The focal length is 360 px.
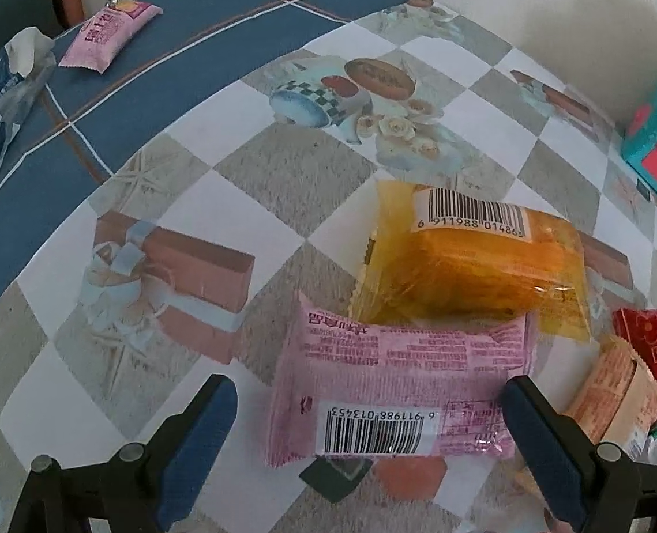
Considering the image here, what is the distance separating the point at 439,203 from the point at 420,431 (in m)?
0.09

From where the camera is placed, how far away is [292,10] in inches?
10.18

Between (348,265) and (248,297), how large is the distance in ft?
0.15

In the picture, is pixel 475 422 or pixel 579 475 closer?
pixel 579 475

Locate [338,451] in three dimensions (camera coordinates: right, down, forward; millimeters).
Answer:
(2, 61, 106)

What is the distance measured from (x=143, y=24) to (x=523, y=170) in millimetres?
337

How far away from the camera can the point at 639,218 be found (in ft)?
0.67

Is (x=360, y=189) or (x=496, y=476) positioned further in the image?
(x=360, y=189)

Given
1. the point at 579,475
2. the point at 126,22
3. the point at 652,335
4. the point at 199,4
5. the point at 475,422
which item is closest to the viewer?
the point at 579,475

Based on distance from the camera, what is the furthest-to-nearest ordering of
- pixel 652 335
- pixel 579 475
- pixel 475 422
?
pixel 652 335 > pixel 475 422 > pixel 579 475

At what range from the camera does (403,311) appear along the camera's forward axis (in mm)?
143

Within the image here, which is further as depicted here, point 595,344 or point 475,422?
point 595,344

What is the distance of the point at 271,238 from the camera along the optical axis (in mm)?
162

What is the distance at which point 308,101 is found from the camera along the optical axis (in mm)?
203

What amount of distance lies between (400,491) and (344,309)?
8.2 centimetres

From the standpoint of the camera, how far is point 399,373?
0.357 feet

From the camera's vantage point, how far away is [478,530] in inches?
4.46

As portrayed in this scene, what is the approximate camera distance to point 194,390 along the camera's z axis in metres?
0.13

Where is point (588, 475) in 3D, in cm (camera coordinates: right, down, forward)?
(5.6, 4.6, 5.2)

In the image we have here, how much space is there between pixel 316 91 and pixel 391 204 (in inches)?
4.42

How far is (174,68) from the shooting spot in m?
0.21

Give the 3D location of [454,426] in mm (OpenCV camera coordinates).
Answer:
(42, 54, 106)

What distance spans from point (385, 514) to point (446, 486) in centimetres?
2.9
